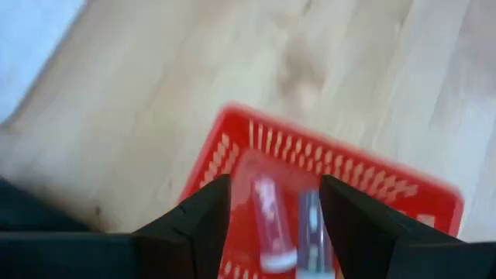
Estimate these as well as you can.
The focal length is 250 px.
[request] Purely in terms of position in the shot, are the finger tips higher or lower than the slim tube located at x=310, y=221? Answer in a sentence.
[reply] In the shot, the finger tips appear higher than the slim tube located at x=310, y=221.
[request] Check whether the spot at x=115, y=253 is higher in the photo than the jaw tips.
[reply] No.
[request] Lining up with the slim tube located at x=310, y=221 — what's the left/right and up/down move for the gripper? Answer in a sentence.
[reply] Centering the claw on the slim tube located at x=310, y=221 means moving it 1.4 inches right and 2.7 inches down.
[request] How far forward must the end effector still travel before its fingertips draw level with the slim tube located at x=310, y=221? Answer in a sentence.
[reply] Ignoring sideways offset, the slim tube located at x=310, y=221 is ahead of the fingertips along the tool axis by 2.5 inches.
